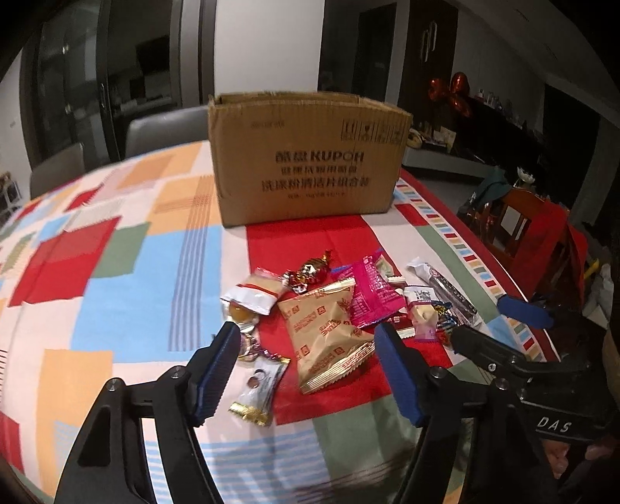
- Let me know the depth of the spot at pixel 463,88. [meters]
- 1.676 m
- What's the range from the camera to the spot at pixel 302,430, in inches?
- 5.3 in
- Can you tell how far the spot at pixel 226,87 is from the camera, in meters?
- 1.003 m
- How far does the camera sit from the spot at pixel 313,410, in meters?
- 0.146 m
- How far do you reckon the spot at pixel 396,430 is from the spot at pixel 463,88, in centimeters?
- 308.0 cm
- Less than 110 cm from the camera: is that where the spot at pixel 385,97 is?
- no
